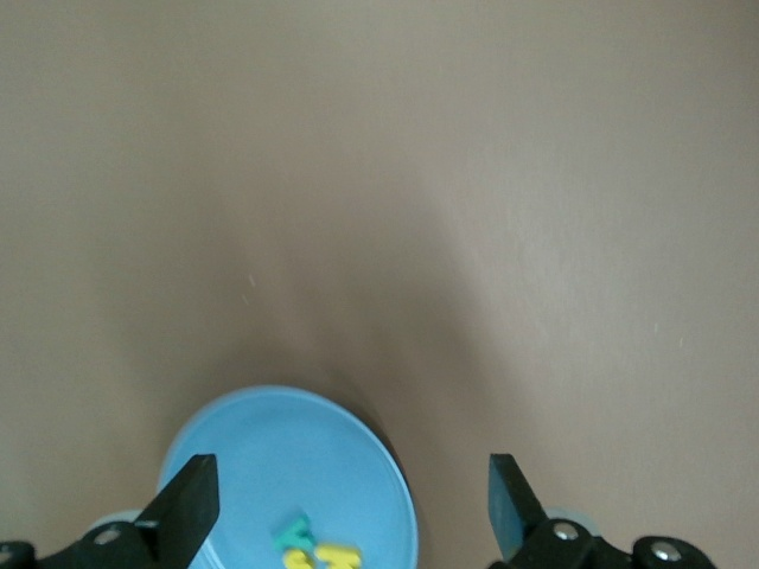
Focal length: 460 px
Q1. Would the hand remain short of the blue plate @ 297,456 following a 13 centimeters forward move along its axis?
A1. Yes

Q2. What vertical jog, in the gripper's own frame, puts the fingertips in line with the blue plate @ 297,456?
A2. Down 8.3 centimeters

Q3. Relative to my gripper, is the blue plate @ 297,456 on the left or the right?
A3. Left

